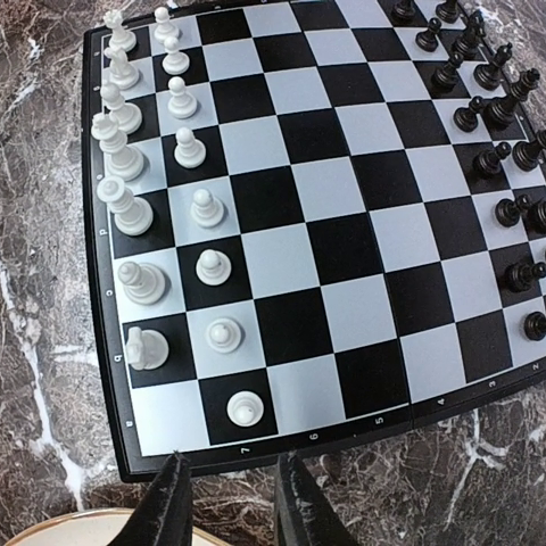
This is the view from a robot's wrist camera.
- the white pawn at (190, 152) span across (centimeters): 1.5
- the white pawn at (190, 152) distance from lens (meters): 0.185
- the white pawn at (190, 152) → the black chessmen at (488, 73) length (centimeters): 19.5
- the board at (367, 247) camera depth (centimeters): 18.0
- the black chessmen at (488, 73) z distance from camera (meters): 0.188
